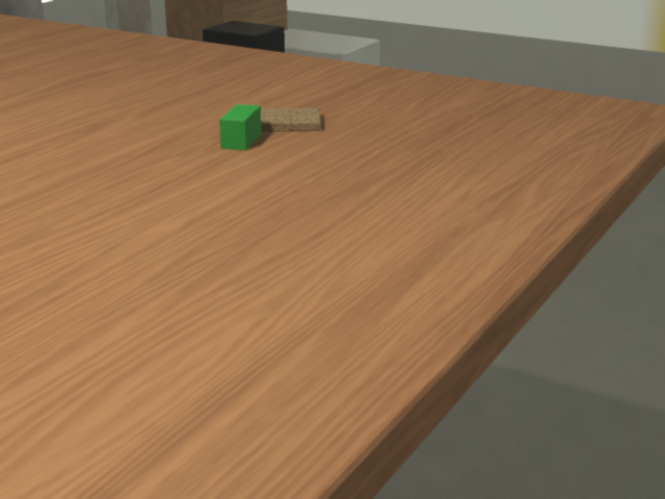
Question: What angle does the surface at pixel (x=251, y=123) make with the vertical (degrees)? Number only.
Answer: 1

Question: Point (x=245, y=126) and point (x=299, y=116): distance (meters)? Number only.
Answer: 0.077

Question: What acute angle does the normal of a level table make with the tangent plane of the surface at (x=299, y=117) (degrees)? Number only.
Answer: 89

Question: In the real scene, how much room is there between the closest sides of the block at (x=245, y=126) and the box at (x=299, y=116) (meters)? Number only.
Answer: 0.004

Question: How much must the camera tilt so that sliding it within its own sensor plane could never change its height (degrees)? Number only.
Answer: 66

